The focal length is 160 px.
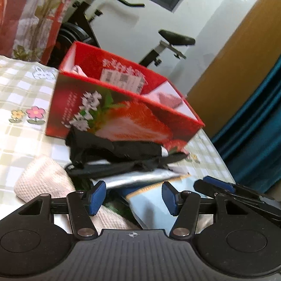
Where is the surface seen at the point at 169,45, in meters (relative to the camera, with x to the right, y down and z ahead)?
(0.195, -0.625, 0.915)

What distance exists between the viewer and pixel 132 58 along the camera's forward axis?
1222 mm

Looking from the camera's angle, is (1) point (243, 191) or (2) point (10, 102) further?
(2) point (10, 102)

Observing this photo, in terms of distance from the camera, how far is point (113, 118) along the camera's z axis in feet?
0.884

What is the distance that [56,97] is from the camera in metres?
0.214

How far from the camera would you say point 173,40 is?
0.858 metres

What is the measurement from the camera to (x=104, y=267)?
0.039 meters

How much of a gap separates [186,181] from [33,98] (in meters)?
0.364

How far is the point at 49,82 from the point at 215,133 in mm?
927

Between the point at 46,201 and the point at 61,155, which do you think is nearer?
the point at 46,201

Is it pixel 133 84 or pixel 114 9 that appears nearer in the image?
pixel 133 84

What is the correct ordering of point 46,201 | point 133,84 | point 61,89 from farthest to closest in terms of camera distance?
point 133,84
point 61,89
point 46,201

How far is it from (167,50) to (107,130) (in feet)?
3.903

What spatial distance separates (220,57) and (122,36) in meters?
0.805

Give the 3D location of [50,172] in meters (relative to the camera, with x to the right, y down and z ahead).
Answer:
(-0.119, 0.041, 0.187)

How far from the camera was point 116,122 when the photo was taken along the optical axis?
0.277 m

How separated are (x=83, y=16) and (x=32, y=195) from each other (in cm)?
109.2

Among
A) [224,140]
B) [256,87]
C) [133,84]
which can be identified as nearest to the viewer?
[133,84]

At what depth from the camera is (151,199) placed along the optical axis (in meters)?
0.198

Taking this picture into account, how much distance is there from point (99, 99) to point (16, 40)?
63.3 cm

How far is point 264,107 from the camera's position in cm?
73.2

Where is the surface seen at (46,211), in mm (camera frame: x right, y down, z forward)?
(-49, 37, 68)

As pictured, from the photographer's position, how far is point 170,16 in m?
0.994
